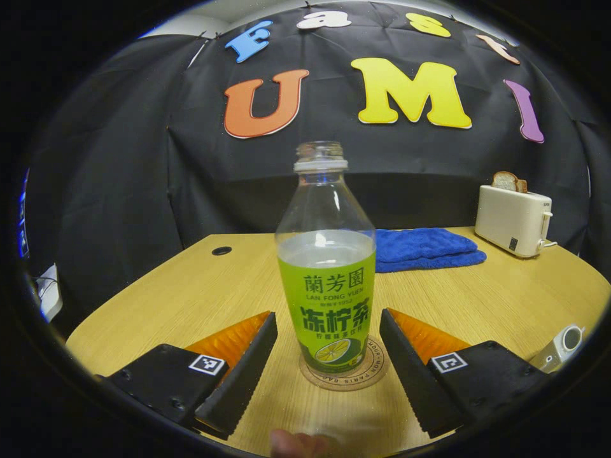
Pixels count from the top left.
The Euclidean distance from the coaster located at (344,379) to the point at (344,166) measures 18.0 cm.
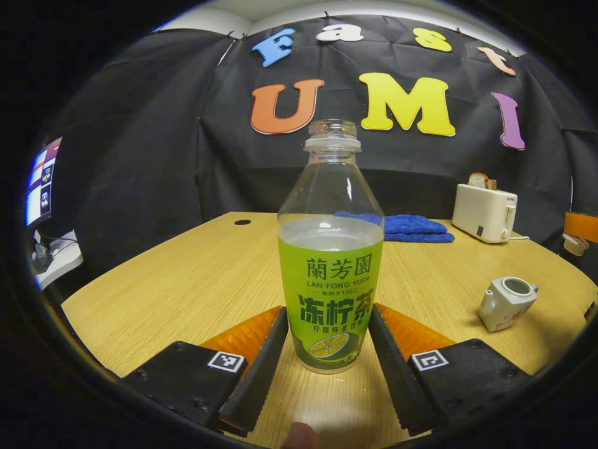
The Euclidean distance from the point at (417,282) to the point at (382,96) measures 65.7 cm.
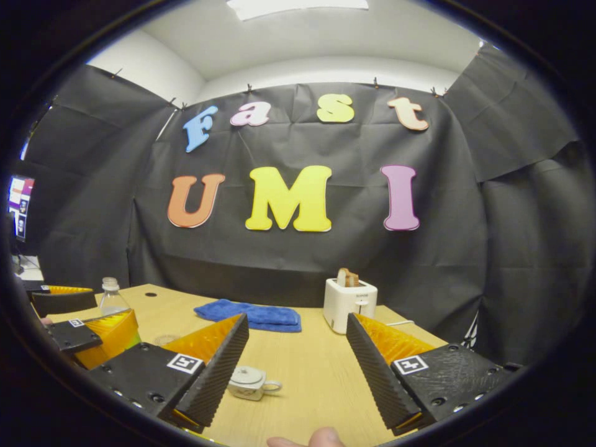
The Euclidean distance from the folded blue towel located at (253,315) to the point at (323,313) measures 27.4 cm.
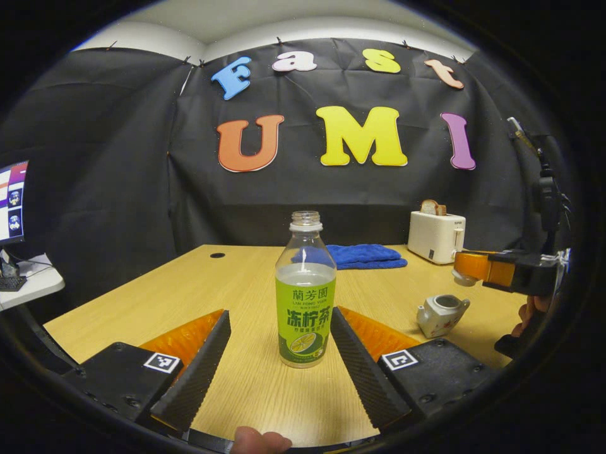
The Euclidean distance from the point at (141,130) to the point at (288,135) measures 68.8 cm.
